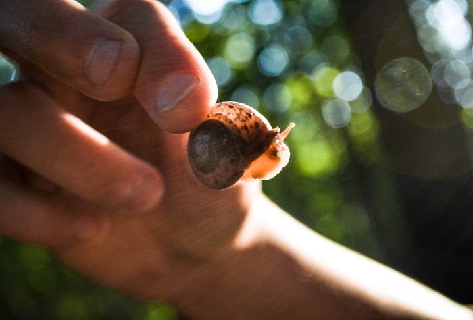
range to the spot at column 140, row 125 (centimetres) ... 13.8
range to the snail shell at column 236, row 147 (centimetres) ... 10.4
range to the spot at column 14, row 40 (centimetres) ... 10.5
range to the spot at column 65, row 96 (centimetres) ... 12.4
range to the spot at column 30, row 101 (centimetres) ... 11.2
